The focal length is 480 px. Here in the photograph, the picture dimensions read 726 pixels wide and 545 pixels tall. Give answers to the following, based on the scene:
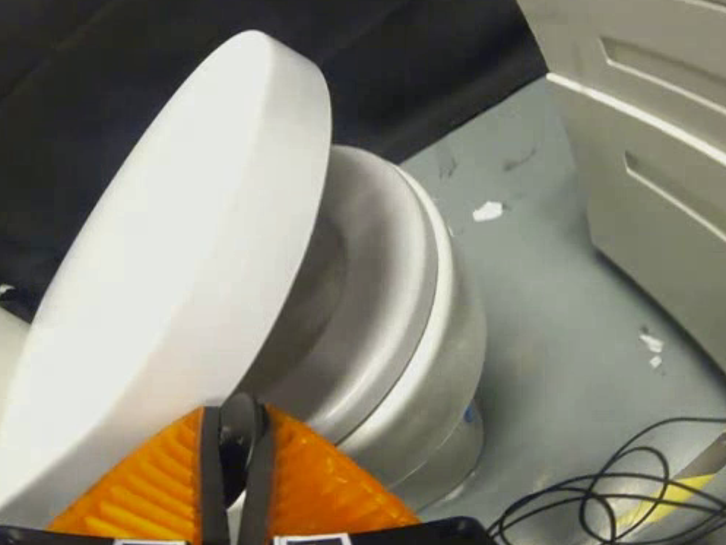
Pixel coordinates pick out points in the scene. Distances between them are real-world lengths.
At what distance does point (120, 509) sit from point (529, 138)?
0.884 m

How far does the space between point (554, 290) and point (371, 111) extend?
0.623m

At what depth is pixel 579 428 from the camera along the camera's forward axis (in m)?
0.478

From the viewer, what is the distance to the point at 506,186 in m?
0.784

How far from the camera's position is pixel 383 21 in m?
0.859

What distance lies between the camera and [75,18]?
2.041 ft

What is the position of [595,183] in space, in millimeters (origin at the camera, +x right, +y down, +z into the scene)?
(258, -98, 467)

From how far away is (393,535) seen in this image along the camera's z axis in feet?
0.261

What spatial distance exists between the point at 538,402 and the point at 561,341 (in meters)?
0.092

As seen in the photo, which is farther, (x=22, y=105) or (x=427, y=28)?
(x=427, y=28)

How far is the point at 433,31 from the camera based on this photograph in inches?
35.89

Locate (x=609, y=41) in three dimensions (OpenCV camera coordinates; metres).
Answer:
(0.190, -0.171, 0.269)

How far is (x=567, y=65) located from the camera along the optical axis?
13.94 inches

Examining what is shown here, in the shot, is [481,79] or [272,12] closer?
[272,12]

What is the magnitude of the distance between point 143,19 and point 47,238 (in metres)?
0.626

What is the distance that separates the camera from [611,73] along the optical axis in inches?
11.84

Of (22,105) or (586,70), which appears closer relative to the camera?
(586,70)

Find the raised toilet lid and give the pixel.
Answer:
[159, 290]
